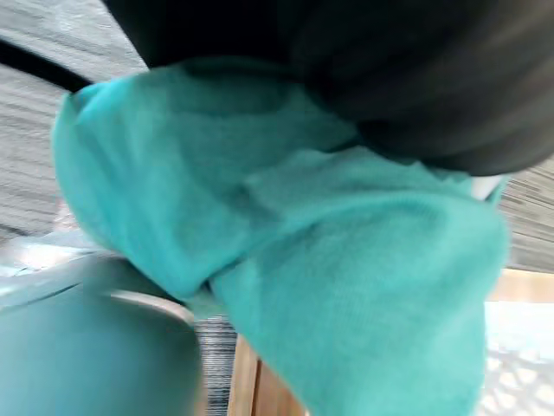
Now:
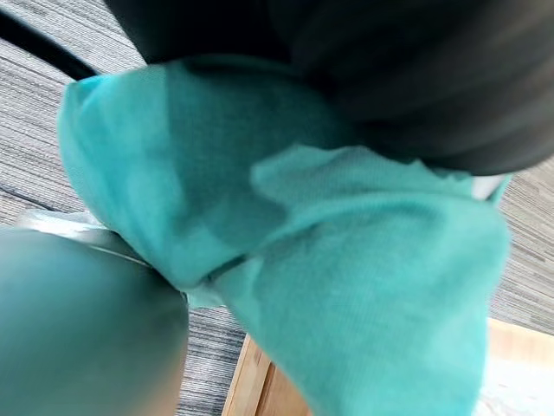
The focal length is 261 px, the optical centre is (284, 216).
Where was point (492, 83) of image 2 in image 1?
on the gripper
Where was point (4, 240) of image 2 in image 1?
out of view
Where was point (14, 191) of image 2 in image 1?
out of view
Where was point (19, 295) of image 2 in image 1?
out of view
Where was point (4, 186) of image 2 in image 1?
out of view
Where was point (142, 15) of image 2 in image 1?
on the gripper
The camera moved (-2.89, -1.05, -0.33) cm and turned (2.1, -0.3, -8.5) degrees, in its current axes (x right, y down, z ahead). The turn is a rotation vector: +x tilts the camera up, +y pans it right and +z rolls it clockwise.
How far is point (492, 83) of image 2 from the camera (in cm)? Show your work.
Same point in image 1: it moves with the camera, so can't triangulate
Depth ~ 4.8 cm
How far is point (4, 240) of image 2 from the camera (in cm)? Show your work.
Same point in image 1: out of view, so can't triangulate
Depth ~ 8.8 cm
